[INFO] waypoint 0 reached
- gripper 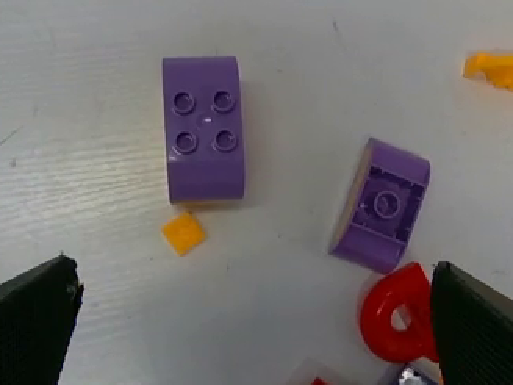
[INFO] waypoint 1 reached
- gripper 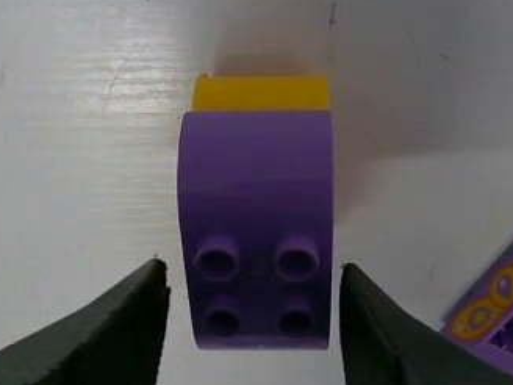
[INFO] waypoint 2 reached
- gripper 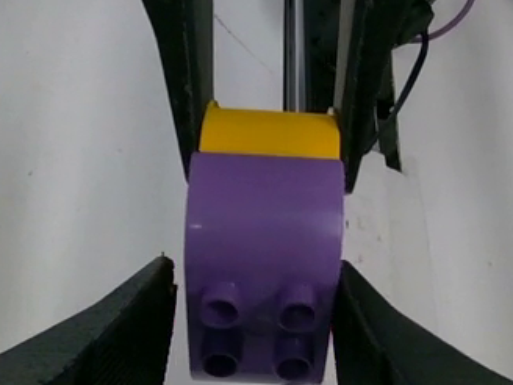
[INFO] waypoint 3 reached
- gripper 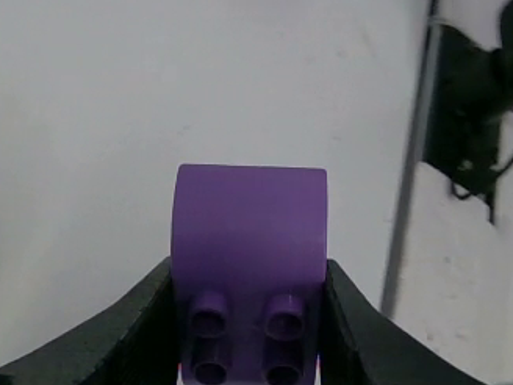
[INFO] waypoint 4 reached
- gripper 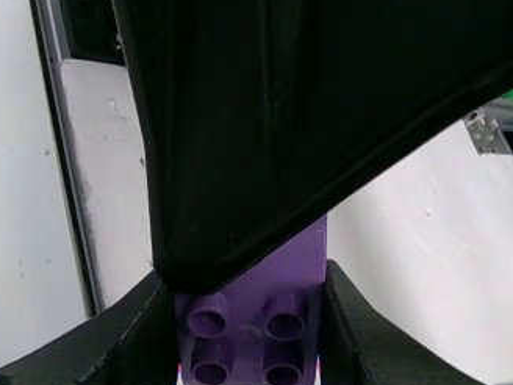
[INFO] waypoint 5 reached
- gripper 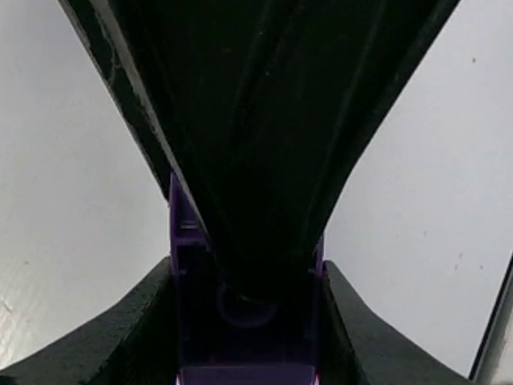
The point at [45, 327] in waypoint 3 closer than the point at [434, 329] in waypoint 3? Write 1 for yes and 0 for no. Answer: 1
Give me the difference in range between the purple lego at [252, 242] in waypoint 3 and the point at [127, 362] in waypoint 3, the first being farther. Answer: around 1.3 inches
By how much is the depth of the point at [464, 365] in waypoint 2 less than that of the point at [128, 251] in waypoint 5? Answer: 9.7 inches
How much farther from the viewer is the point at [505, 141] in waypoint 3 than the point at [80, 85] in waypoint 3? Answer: around 9.8 inches
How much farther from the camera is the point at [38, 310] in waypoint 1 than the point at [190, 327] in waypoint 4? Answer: 3.7 inches
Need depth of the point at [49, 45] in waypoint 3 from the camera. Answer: around 16.4 inches
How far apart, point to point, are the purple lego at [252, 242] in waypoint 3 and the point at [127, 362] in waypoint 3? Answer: around 1.6 inches
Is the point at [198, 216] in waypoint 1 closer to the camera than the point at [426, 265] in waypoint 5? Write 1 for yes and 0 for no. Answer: 1
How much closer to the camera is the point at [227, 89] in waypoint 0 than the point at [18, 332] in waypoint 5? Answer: 2.4 inches
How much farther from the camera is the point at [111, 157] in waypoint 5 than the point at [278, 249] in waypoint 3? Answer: 8.5 inches
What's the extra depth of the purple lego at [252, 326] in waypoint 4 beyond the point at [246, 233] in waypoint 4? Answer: around 0.8 inches
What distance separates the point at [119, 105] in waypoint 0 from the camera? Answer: around 12.0 inches
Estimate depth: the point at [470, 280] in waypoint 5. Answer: around 14.8 inches
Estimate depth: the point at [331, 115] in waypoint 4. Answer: around 3.6 inches
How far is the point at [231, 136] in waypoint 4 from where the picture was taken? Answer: around 3.9 inches
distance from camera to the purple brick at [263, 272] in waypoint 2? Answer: around 4.9 inches
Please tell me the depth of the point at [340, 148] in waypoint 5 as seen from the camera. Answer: around 4.4 inches
